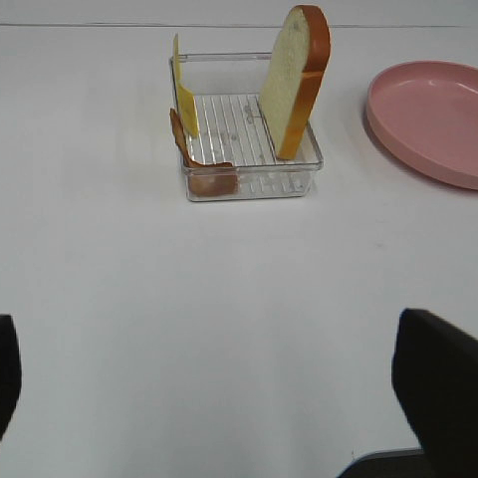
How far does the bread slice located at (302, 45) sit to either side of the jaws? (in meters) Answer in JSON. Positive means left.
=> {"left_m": -0.094}
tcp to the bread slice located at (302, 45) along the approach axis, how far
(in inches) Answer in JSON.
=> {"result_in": 15.0}
